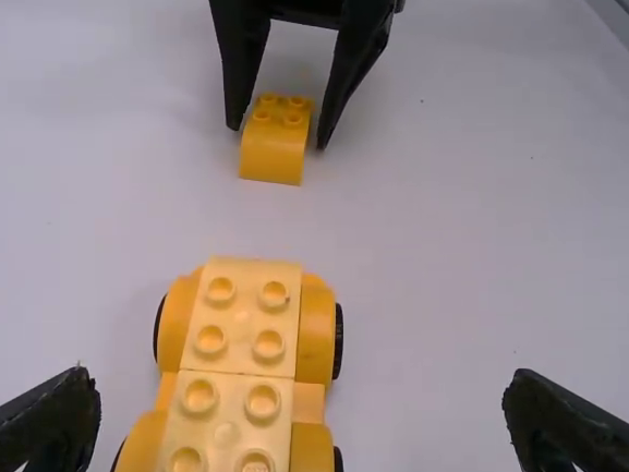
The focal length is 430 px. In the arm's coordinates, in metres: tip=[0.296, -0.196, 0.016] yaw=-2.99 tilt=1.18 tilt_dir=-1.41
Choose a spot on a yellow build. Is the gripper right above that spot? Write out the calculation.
Yellow build: at (249, 330)
Going straight down, the gripper lands at: (299, 421)
Error right in the picture ≈ -0.014 m
Error up in the picture ≈ 0.025 m
Picture right, in the arm's axes = (cos(yaw), sin(yaw)) = (cos(-2.99), sin(-2.99)) = (-0.989, -0.151)
Picture up, in the arm's axes = (-sin(yaw), cos(yaw)) = (0.151, -0.989)
Move = error right × picture right + error up × picture up = -0.014 × (-0.989, -0.151) + 0.025 × (0.151, -0.989) = (0.018, -0.023) m
New position = tip + move = (0.296, -0.196) + (0.018, -0.023) = (0.314, -0.219) m
Distance to move = √(0.018² + (-0.023)²) = 0.029 m
Lined up (within 0.02 m)? 0.029 ≥ 0.02, so no
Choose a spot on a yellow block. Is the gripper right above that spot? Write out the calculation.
Yellow block: at (276, 132)
Going straight down, the gripper lands at: (299, 421)
Error right in the picture ≈ -0.011 m
Error up in the picture ≈ 0.140 m
Picture right, in the arm's axes = (cos(yaw), sin(yaw)) = (cos(-2.99), sin(-2.99)) = (-0.989, -0.151)
Picture up, in the arm's axes = (-sin(yaw), cos(yaw)) = (0.151, -0.989)
Move = error right × picture right + error up × picture up = -0.011 × (-0.989, -0.151) + 0.140 × (0.151, -0.989) = (0.032, -0.137) m
New position = tip + move = (0.296, -0.196) + (0.032, -0.137) = (0.328, -0.333) m
Distance to move = √(0.032² + (-0.137)²) = 0.141 m
Lined up (within 0.02 m)? 0.141 ≥ 0.02, so no
